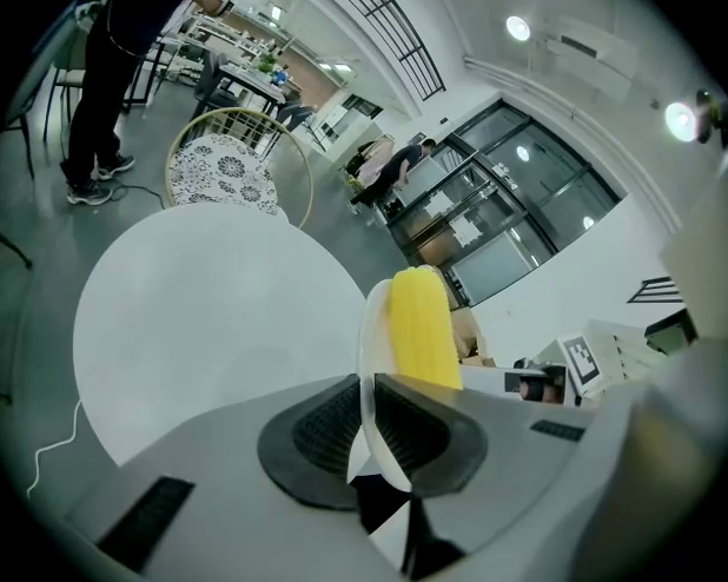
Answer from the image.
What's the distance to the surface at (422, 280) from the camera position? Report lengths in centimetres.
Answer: 14.1
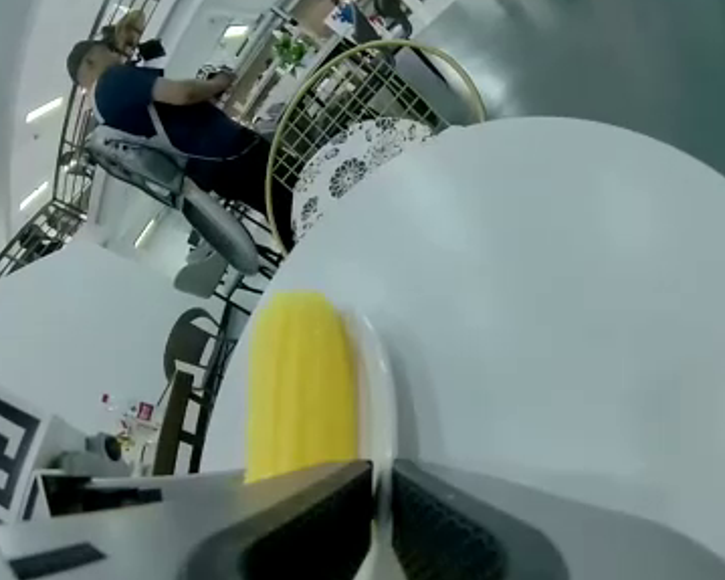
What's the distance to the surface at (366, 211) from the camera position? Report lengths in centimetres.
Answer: 25.5
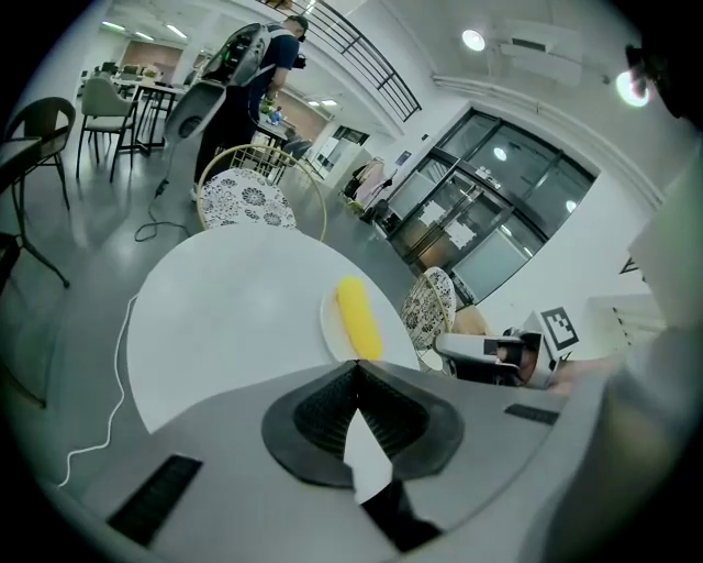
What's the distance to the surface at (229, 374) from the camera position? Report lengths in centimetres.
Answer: 13.4
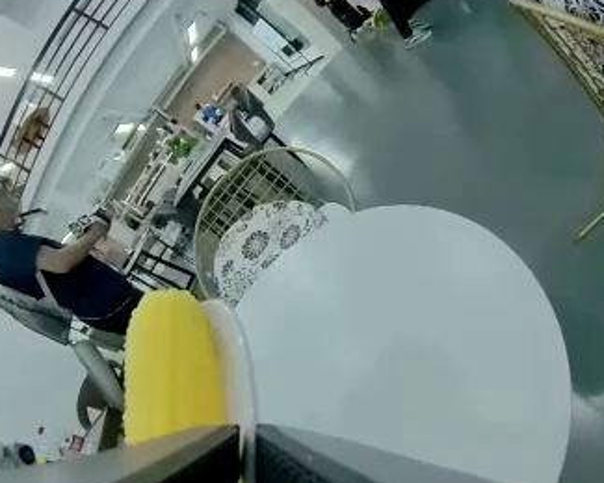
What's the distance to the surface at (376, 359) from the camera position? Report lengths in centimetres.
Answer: 26.3
